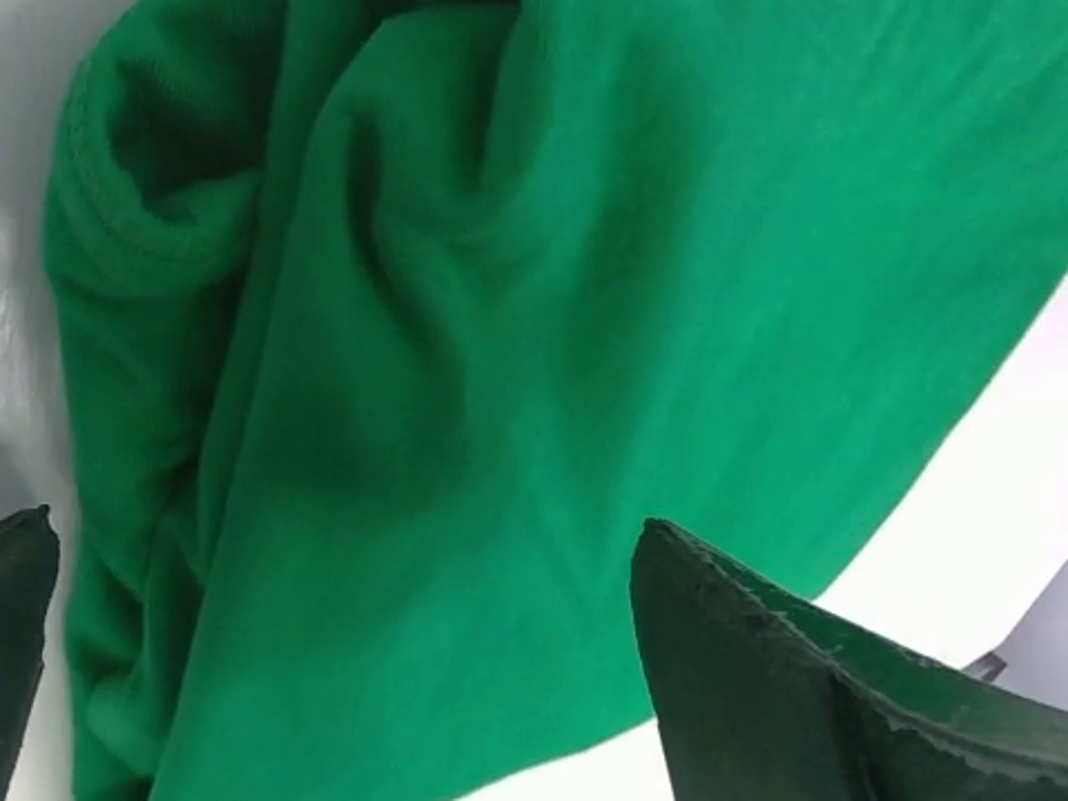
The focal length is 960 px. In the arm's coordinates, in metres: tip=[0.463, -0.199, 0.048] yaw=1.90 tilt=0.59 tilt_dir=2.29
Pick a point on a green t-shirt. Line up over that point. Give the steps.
Green t-shirt: at (607, 152)
Spot straight below the gripper: (344, 531)
Gap right in the picture: about 0.039 m
Gap up in the picture: about 0.056 m
Picture right, in the arm's axes = (cos(yaw), sin(yaw)) = (cos(1.90), sin(1.90)) = (-0.323, 0.946)
Picture up, in the arm's axes = (-sin(yaw), cos(yaw)) = (-0.946, -0.323)
Move = gap right * picture right + gap up * picture up = 0.039 * (-0.323, 0.946) + 0.056 * (-0.946, -0.323) = (-0.066, 0.019) m
New position = tip + move = (0.463, -0.199) + (-0.066, 0.019) = (0.397, -0.180) m
Distance to move = sqrt((-0.066)^2 + 0.019^2) = 0.069 m
Lined up to begin with (within 0.02 m)? 0.069 >= 0.02, so no
